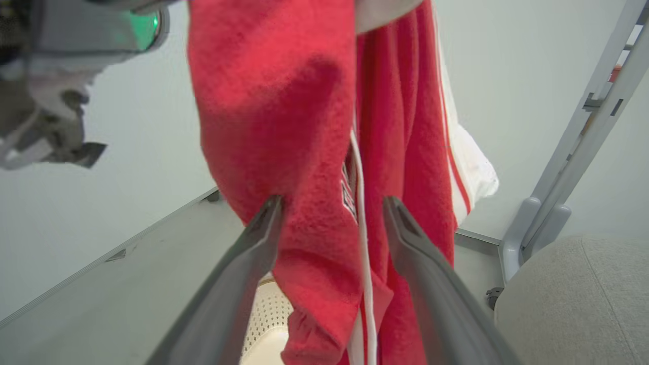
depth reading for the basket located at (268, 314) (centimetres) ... 49
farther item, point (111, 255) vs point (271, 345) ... point (111, 255)
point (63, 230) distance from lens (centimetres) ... 51
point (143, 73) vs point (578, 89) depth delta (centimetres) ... 9
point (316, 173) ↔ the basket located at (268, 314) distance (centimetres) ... 48
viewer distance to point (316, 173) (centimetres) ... 11
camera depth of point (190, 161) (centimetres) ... 73
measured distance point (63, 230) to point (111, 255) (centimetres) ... 13
